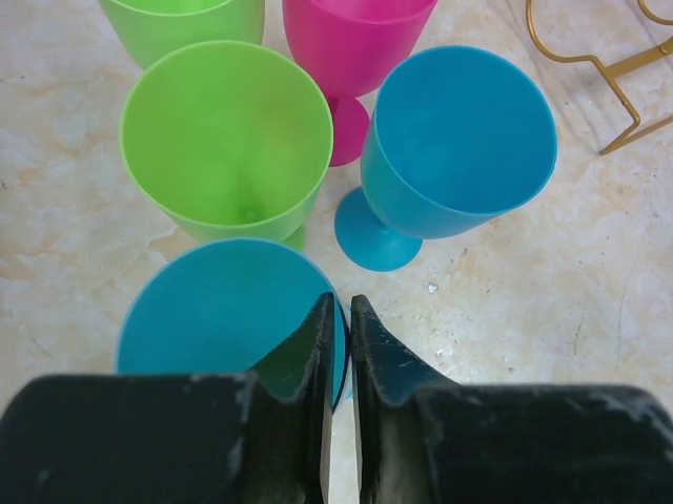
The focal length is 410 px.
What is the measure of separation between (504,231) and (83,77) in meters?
0.372

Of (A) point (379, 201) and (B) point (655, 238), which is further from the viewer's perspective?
(B) point (655, 238)

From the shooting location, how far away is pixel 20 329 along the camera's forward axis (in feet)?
0.928

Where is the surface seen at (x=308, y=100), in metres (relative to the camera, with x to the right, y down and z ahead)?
(-0.015, -0.069, 0.185)

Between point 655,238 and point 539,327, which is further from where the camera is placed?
point 655,238

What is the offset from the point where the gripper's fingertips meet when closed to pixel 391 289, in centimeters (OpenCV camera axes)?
(3.9, 1.0, 17.8)

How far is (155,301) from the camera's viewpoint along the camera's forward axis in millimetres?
138

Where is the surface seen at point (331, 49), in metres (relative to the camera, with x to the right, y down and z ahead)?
(-0.005, -0.103, 0.207)

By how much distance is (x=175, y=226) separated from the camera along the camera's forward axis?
0.314m

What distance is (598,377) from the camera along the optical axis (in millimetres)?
335

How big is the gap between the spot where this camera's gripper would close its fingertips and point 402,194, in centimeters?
5.7

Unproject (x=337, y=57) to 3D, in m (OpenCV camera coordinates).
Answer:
(-0.003, -0.101, 0.212)

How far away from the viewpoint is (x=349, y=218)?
1.088 ft

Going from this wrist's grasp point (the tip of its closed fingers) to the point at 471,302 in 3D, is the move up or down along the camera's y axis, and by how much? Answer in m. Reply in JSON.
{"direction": "down", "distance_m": 0.022}

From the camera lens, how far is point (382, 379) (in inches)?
2.94

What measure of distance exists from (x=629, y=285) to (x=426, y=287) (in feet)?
0.614

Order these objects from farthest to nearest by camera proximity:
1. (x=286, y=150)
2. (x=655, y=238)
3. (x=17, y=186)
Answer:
(x=655, y=238) → (x=17, y=186) → (x=286, y=150)

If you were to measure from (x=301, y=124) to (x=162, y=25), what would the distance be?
0.071 meters

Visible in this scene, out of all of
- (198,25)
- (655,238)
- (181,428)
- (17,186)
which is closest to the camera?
(181,428)

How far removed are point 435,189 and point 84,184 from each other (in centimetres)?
26.2

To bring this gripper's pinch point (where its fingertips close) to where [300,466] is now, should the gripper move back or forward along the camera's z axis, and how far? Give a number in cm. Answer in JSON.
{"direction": "back", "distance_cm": 8.9}

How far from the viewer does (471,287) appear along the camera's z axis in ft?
1.104

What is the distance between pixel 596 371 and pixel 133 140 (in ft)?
1.211

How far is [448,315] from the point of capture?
32.8 cm

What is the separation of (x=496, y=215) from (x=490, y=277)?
18.6cm

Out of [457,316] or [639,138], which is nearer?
[457,316]

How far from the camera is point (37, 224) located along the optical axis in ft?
0.984
